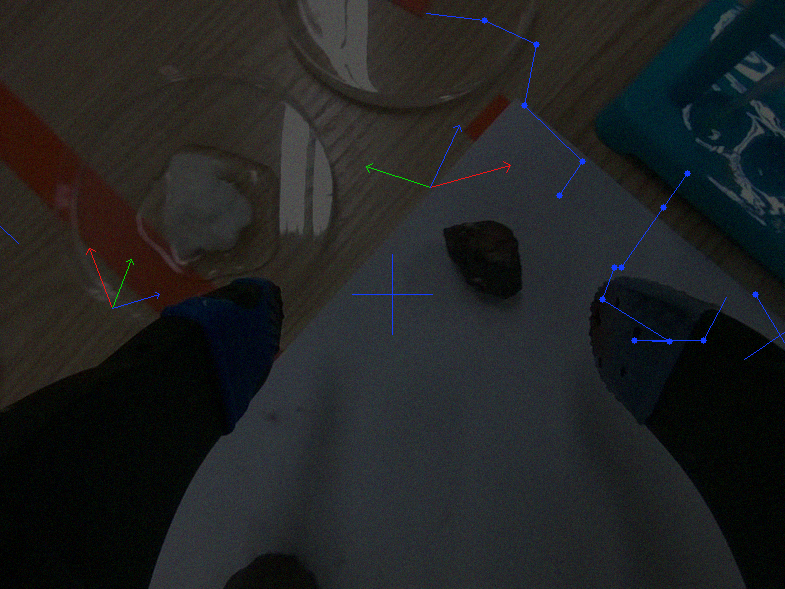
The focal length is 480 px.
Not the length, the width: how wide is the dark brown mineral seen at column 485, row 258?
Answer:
0.8 inches
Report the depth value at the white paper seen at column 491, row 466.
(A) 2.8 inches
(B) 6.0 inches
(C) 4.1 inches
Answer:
B
